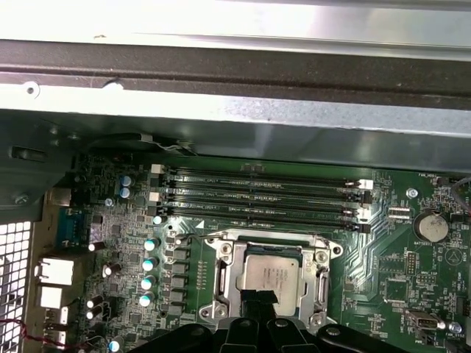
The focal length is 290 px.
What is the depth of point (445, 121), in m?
0.071
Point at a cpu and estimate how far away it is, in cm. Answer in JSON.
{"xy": [271, 272], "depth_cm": 20.9}
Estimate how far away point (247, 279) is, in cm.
21.0
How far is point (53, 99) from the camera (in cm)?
7.8
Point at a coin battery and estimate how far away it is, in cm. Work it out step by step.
Pixel: (430, 226)
Edge pixels: (419, 237), (442, 217)
Size in pixels = sqrt((442 - 419)**2 + (237 - 217)**2) = 30 px
Physical size ~ 2.2 cm
Depth = focal length * physical size / size in pixels = 290 * 2.2 / 30 = 21.3 cm
